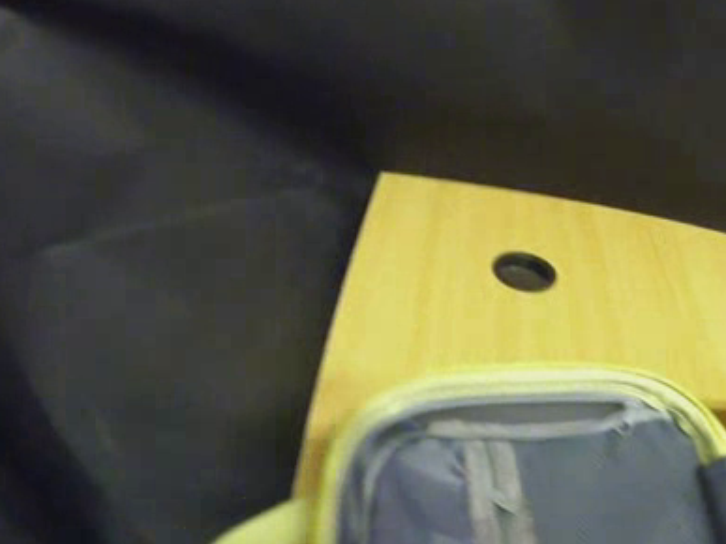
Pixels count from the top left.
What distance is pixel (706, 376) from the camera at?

Pixel (706, 376) sits about 15.7 in away.

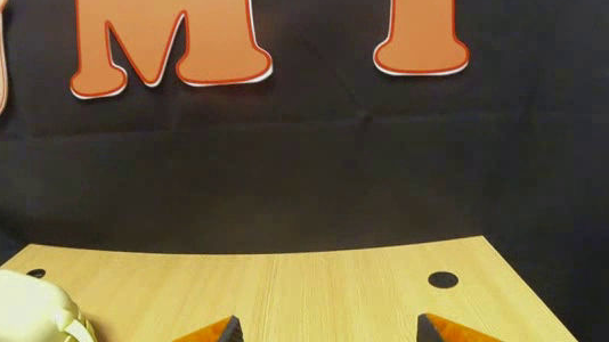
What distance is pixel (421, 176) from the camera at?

Pixel (421, 176) sits about 24.2 in away.

